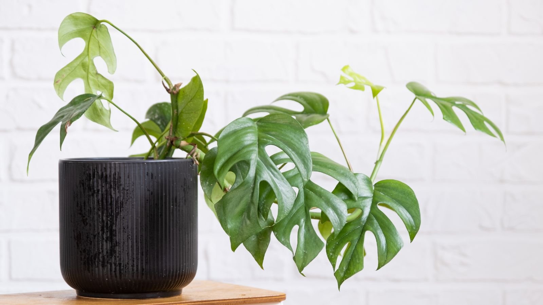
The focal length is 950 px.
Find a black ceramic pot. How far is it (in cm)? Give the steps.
Position in the image: (128, 226)
Endpoints: (112, 158), (144, 298)
Size in pixels = sqrt((144 - 112)^2 + (298 - 158)^2) = 144 px
Physical size ≈ 14.6 cm
Depth = focal length * physical size / size in pixels = 950 * 14.6 / 144 = 96.3 cm
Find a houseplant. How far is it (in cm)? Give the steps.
Position in the image: (250, 163)
Endpoints: (58, 91), (419, 215)
Size in pixels = sqrt((419 - 58)^2 + (215 - 91)^2) = 382 px
Physical size ≈ 40.0 cm
Depth = focal length * physical size / size in pixels = 950 * 40.0 / 382 = 99.5 cm
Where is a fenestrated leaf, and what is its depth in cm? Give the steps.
Position in the image: (257, 171)
Endpoints: (232, 249), (279, 114)
Size in pixels = sqrt((279 - 232)^2 + (249 - 114)^2) = 143 px
Physical size ≈ 13.9 cm
Depth = focal length * physical size / size in pixels = 950 * 13.9 / 143 = 92.3 cm
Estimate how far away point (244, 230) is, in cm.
92.6
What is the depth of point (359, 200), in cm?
102.2
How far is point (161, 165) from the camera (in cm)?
97.0
